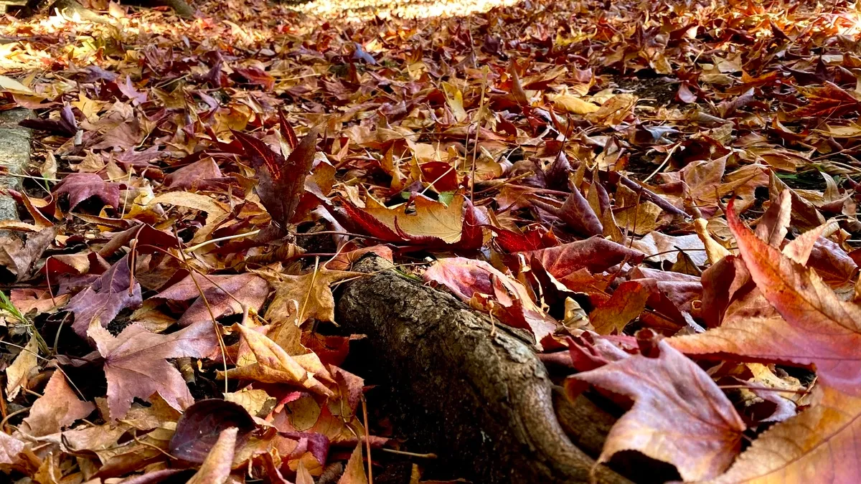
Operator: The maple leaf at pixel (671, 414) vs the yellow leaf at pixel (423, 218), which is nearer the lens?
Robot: maple leaf
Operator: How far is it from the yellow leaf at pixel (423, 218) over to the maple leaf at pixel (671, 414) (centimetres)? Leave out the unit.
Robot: 32.6
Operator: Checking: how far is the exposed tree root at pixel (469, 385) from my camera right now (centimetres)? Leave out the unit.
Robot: 45.3
